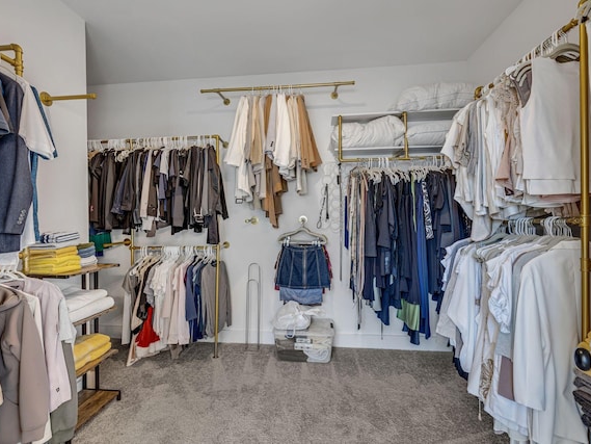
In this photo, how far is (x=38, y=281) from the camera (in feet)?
4.69

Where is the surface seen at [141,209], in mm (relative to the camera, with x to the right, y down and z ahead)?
(-1331, -108, 2624)

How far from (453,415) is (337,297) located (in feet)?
4.27

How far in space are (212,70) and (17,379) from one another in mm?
2758

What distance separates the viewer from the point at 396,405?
2095mm

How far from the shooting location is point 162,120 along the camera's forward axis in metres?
3.17

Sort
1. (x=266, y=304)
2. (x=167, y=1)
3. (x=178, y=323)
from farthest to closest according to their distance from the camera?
(x=266, y=304), (x=178, y=323), (x=167, y=1)

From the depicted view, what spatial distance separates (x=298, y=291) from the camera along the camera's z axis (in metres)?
2.78

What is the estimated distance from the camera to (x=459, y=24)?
238cm

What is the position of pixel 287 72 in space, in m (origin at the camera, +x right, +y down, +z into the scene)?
(-0.09, -1.47, 3.04)

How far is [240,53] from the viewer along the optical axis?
8.81 ft

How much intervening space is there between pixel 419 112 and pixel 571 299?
175 cm

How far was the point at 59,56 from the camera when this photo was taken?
1.98 meters

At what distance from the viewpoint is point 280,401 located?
210 cm

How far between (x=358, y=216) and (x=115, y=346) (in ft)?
8.61

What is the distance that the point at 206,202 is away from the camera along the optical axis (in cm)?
260

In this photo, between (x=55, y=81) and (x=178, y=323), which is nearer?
(x=55, y=81)

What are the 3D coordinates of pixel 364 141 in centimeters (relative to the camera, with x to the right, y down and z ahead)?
(57, -67, 261)

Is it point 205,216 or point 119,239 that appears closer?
point 205,216

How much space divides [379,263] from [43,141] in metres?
2.27

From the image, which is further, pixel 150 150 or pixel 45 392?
pixel 150 150

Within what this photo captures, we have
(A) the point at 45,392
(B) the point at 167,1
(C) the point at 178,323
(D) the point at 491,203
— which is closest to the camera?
(A) the point at 45,392

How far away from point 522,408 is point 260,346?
2.12 metres
